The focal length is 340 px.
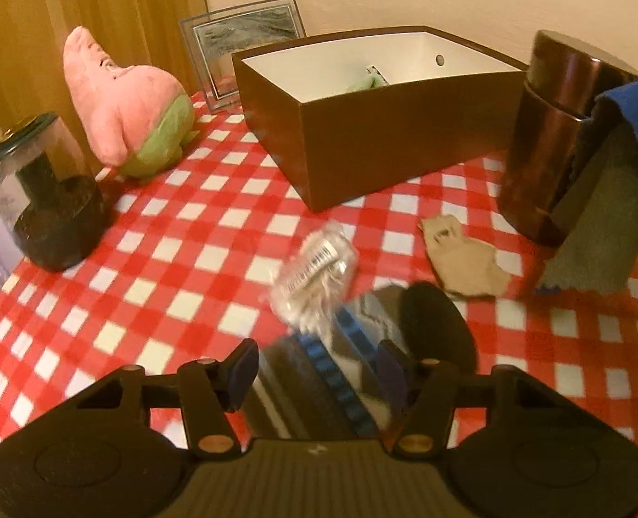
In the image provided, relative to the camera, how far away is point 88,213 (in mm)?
308

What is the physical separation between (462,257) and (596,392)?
0.164 metres

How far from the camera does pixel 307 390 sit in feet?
0.664

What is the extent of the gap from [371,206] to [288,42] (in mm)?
280

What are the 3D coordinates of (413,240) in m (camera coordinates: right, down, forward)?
(0.086, -0.017, 0.305)

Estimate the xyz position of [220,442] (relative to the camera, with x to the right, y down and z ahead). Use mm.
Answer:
(-20, 37, 61)

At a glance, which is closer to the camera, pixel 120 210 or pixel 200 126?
pixel 120 210

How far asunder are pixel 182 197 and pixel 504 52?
22.77 inches

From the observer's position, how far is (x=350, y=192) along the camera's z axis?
33.8 centimetres

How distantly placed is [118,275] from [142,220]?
0.259 feet

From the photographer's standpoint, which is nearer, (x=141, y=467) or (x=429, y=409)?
(x=141, y=467)

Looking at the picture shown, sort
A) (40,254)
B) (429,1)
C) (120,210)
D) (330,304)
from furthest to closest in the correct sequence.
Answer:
(429,1), (120,210), (40,254), (330,304)

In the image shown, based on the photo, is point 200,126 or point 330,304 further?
point 200,126

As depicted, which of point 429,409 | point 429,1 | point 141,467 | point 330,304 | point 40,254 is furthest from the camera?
point 429,1

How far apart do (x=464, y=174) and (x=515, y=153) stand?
9.2 cm

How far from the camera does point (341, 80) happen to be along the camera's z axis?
49.2cm

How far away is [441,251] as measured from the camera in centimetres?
27.0

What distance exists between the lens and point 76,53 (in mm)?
302

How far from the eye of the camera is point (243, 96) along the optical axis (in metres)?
0.425

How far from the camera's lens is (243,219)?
339 millimetres

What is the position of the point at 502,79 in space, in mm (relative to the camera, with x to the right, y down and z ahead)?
(208, -204, 309)

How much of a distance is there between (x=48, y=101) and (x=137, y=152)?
0.556 feet

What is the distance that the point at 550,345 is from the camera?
22.3cm
